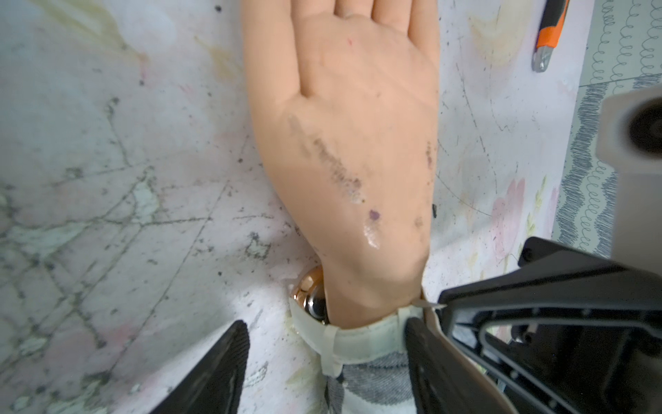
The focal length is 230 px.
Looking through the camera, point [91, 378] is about 0.08 m away.
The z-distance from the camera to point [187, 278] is 0.09 m.
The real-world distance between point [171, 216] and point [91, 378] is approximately 0.06 m.
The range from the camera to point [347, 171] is 0.08 m.
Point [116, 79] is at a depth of 0.07 m.
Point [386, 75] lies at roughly 0.09 m from the camera.
